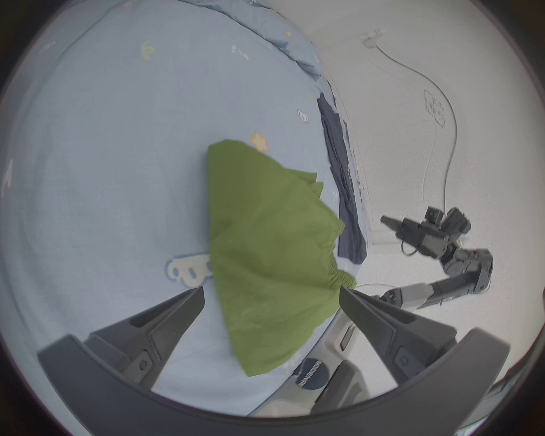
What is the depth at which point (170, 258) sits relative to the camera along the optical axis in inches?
4.55

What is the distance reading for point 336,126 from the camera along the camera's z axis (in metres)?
0.558

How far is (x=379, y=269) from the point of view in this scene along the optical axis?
720mm

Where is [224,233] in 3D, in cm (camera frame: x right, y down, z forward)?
(-4.5, 1.5, 13.6)

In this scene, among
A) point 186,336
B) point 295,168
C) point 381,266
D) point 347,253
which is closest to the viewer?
point 186,336

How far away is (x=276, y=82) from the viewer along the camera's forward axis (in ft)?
0.933

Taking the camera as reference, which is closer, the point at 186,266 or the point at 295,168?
the point at 186,266

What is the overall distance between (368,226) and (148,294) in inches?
36.08

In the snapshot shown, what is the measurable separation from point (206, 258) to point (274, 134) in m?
0.235

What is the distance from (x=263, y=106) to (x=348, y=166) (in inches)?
19.96

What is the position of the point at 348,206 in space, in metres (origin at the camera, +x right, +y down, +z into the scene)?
(0.266, -0.042, 0.477)

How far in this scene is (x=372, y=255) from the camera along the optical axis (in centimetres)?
74.8

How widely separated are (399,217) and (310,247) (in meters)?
0.737

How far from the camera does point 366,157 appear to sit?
709mm

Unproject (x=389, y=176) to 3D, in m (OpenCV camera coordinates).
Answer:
(0.621, -0.220, 0.639)

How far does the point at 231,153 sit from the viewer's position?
0.141 meters

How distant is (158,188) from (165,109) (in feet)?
0.310

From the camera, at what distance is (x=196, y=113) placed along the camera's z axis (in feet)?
0.473

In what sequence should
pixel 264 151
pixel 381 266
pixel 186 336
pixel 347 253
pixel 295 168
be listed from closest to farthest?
pixel 186 336 < pixel 264 151 < pixel 295 168 < pixel 347 253 < pixel 381 266

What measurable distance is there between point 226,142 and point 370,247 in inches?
34.69

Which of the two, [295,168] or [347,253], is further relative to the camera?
[347,253]

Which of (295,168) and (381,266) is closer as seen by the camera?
(295,168)

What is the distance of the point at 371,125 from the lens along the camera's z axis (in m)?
0.648
